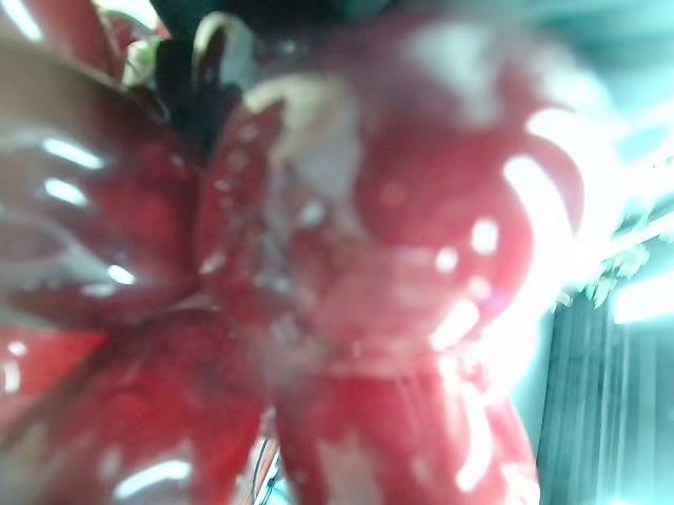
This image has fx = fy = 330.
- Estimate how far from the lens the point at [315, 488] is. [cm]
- 6.0 centimetres
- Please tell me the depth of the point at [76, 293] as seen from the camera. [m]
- 0.063 metres
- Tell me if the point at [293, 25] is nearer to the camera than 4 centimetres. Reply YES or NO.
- NO
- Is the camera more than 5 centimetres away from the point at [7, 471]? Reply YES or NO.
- YES
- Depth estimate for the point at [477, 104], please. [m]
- 0.062 metres
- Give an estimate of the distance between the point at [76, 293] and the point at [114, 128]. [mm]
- 33 millimetres
